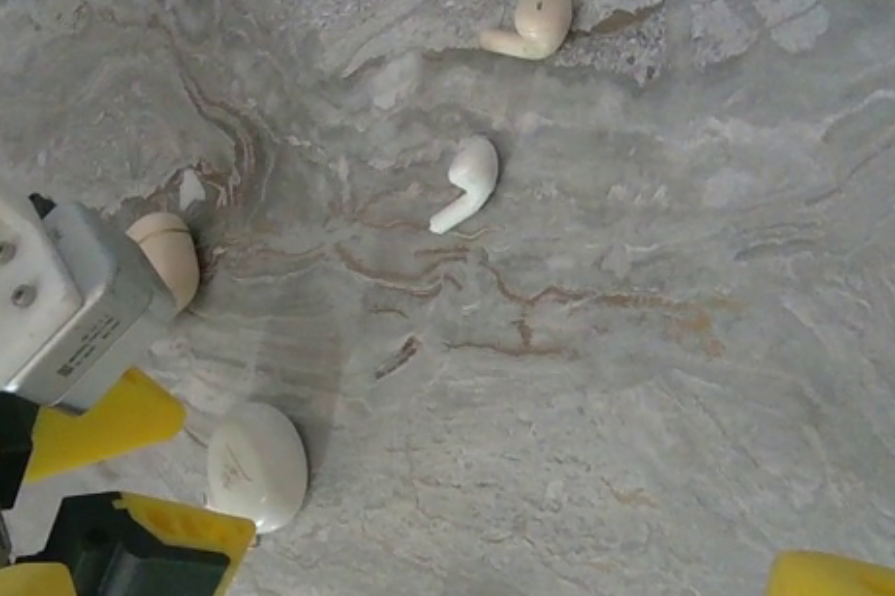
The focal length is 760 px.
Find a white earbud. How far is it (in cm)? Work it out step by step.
Position in the image: (473, 171)
Opposite edges: (454, 225), (486, 140)
Size in the image = √((486 − 454)² + (225 − 140)²) = 91 px
Real size ≈ 2.7 cm
Distance from the camera = focal length × real size ÷ size in the image = 760 × 2.7 ÷ 91 = 22.5 cm
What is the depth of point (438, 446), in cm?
24.2
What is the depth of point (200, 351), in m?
0.34
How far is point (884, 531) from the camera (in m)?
0.16
